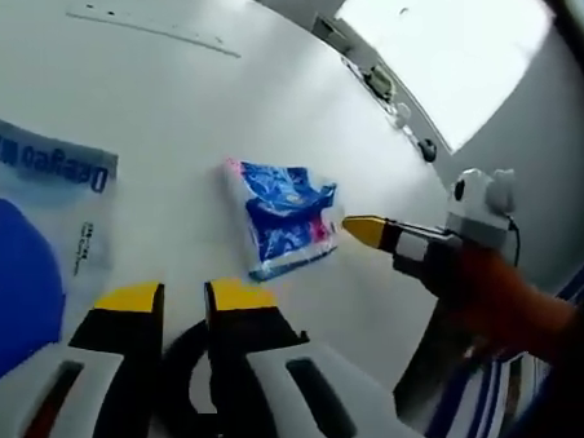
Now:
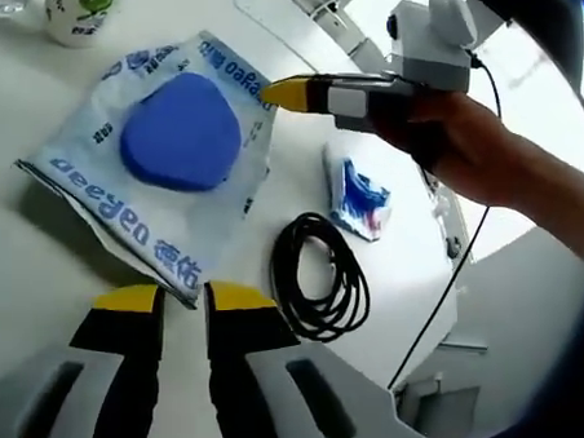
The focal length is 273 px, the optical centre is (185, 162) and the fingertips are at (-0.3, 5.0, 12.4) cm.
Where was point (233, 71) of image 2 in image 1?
[32, 160]
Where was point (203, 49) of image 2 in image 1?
out of view
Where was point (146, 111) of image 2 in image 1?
out of view
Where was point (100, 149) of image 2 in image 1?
out of view
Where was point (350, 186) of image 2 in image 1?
[269, 220]
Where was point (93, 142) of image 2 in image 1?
out of view
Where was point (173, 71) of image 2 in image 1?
out of view
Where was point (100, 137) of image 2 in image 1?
out of view
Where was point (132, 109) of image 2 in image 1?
out of view
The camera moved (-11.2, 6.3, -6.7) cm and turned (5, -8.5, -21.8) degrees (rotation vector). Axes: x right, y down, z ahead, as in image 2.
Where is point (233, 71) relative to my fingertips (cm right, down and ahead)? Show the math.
Match in image 1: (32, 160)
Lens distortion: too large to triangulate
Depth by eye ≈ 23.6 cm
Right of the camera ≈ 4.4 cm
Down from the camera ≈ -8.3 cm
From the fingertips = (right, down, depth) − fingertips = (4.4, -8.3, 23.6) − (-0.3, 5.0, 12.4) = (4.7, -13.3, 11.2) cm
Between the fingers? no
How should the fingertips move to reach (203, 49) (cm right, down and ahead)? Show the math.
Match in image 1: out of view, so can't triangulate
Depth by eye ≈ 23.3 cm
Right of the camera ≈ 1.7 cm
Down from the camera ≈ -10.3 cm
From the fingertips = (right, down, depth) − fingertips = (1.7, -10.3, 23.3) − (-0.3, 5.0, 12.4) = (2.0, -15.3, 10.9) cm
Between the fingers? no
